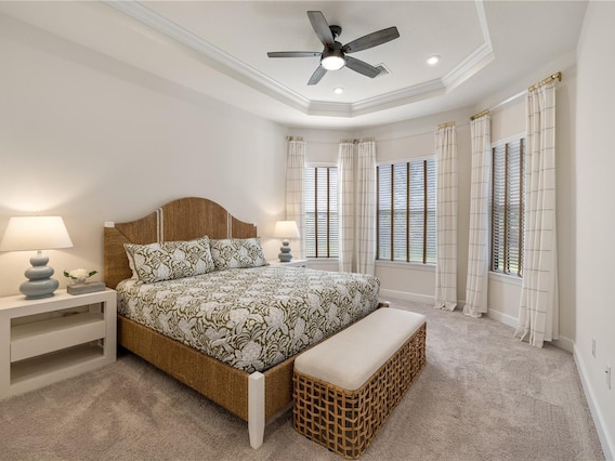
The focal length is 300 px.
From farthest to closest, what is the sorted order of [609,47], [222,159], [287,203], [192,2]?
[287,203], [222,159], [192,2], [609,47]

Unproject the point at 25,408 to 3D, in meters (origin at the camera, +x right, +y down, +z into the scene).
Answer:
(-1.86, 1.18, 2.00)

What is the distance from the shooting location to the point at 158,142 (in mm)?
3415

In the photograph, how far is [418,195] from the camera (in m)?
4.75

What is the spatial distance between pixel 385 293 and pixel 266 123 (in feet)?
11.1

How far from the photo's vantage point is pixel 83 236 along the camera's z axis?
2846 millimetres

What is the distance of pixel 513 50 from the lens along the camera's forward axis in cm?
281

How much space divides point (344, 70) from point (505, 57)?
63.3 inches

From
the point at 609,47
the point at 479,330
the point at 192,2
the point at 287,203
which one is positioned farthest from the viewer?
the point at 287,203

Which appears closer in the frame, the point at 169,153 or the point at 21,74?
the point at 21,74

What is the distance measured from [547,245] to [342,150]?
3.22m

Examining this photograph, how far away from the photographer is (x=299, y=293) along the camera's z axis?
7.26ft

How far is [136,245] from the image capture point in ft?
9.90

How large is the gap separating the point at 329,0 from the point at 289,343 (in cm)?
259

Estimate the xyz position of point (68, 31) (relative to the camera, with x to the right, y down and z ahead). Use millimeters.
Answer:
(-2031, -1691, 2580)

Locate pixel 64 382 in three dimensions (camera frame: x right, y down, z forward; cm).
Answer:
(-186, 117, 232)

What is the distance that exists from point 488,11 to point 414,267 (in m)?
3.36

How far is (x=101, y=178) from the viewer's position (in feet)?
9.73

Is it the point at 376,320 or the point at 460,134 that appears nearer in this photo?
the point at 376,320

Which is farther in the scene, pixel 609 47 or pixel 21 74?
pixel 21 74

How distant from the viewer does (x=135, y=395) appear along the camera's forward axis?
2.15m

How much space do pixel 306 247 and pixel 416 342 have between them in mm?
3163

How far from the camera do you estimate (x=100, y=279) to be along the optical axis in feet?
9.70
